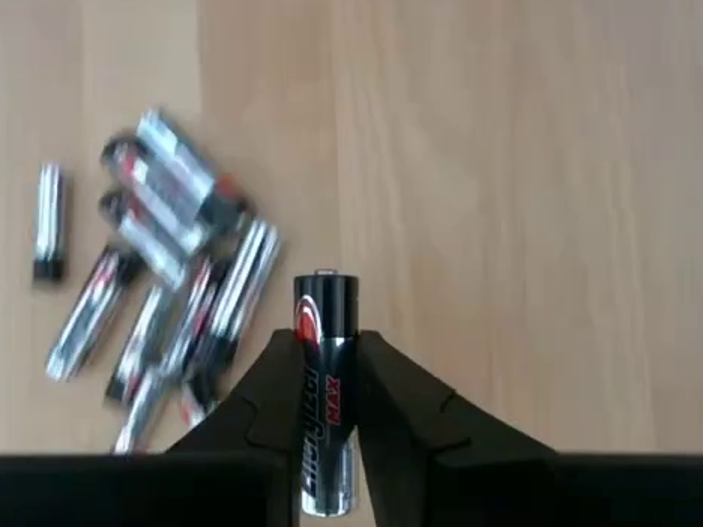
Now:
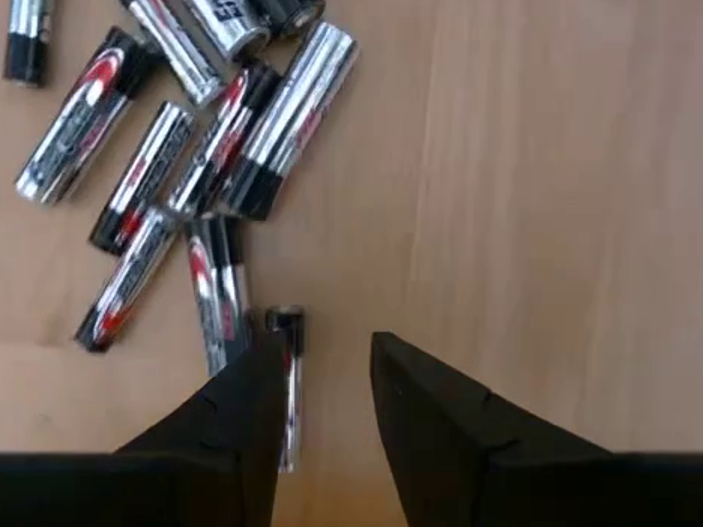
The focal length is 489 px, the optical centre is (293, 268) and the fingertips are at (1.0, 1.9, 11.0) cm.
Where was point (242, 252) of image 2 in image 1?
[216, 394]
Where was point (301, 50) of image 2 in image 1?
[241, 246]
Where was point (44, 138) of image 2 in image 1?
[65, 328]
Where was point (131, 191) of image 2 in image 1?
[133, 357]
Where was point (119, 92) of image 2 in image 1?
[116, 288]
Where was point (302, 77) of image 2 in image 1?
[244, 265]
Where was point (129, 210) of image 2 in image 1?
[133, 372]
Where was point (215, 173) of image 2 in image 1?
[191, 341]
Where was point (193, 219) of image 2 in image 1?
[180, 377]
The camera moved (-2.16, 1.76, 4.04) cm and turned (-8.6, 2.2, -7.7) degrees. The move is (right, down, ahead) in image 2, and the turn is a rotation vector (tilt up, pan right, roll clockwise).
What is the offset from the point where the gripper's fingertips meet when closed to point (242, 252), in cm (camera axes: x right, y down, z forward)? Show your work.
In image 1: (216, 394)
Lens distortion: small
Without the rotation = (216, 394) rotated by (8.6, -2.2, 7.7) degrees = (188, 307)
Parallax in y = 307 - 252 = 55 px
Pixels from centre = 307 - 268 = 39 px
Depth = (focal length * move down - pixels from centre * move ahead) / parallax = (489 * 1.76 - 39 * 4.04) / 55 = (860.64 - 157.56) / 55 = 703.08 / 55 = 12.8 cm
Right of the camera = (x - centre x) * depth / focal length = (242 - 293) * 12.8 / 489 = -1.3 cm
Down from the camera = (y - centre y) * depth / focal length = (252 - 268) * 12.8 / 489 = -0.4 cm
From the fingertips = (right, down, depth) - fingertips = (-1.3, -0.4, 12.8) - (1.0, 1.9, 11.0) = (-2.3, -2.3, 1.8) cm
Between the fingers? no
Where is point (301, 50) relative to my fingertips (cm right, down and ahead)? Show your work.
In image 1: (241, 246)
Lens distortion: small
Without the rotation = (241, 246) rotated by (8.6, -2.2, 7.7) degrees = (229, 163)
Parallax in y = 163 - 50 = 113 px
Pixels from centre = 163 - 268 = -105 px
Depth = (focal length * move down - pixels from centre * move ahead) / parallax = (489 * 1.76 - (-105) * 4.04) / 113 = (860.64 - (-424.2)) / 113 = 1284.84 / 113 = 11.4 cm
Right of the camera = (x - centre x) * depth / focal length = (301 - 293) * 11.4 / 489 = 0.2 cm
Down from the camera = (y - centre y) * depth / focal length = (50 - 268) * 11.4 / 489 = -5.1 cm
From the fingertips = (right, down, depth) - fingertips = (0.2, -5.1, 11.4) - (1.0, 1.9, 11.0) = (-0.8, -7.0, 0.4) cm
Between the fingers? no
